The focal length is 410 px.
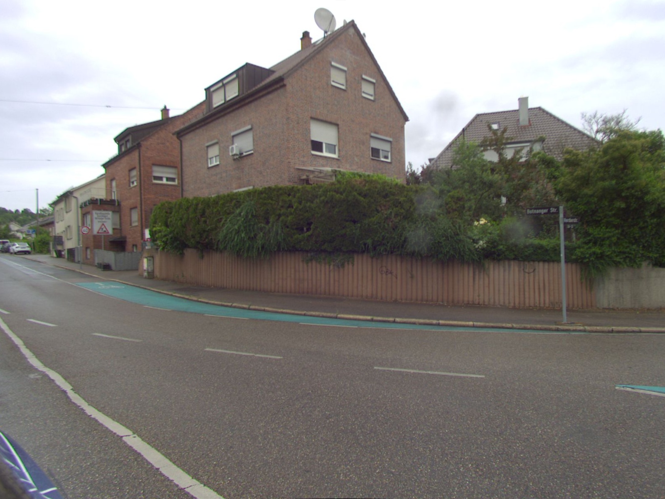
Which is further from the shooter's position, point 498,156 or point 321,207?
point 498,156

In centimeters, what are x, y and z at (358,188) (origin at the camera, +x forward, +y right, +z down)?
(1427, 92, -205)

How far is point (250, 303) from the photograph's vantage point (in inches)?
536

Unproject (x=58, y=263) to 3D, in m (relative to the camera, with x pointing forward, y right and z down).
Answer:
(40.05, -25.94, 1.31)

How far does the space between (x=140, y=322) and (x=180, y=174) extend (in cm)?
1757

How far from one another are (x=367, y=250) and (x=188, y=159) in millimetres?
15067

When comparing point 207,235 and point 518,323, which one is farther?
point 207,235

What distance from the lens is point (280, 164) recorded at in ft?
60.4

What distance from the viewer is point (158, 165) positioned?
30.4 meters

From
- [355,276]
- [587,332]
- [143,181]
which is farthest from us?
[143,181]

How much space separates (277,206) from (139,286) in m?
8.40

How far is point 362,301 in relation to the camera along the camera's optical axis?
14219 mm

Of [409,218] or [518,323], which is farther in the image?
[409,218]

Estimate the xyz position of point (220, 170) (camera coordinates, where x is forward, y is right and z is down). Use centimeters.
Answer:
(2221, -596, -406)

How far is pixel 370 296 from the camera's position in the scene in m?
14.7

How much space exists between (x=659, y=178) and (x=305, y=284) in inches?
491

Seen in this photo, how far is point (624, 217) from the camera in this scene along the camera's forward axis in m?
13.8

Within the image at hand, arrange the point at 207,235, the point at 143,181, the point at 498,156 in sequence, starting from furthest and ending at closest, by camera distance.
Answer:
the point at 143,181 > the point at 498,156 > the point at 207,235

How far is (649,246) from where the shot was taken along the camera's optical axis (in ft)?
47.0

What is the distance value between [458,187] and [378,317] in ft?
25.8

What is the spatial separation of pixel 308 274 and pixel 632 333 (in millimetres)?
9957

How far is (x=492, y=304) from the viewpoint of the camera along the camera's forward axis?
14.0m

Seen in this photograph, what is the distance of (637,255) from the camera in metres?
14.2
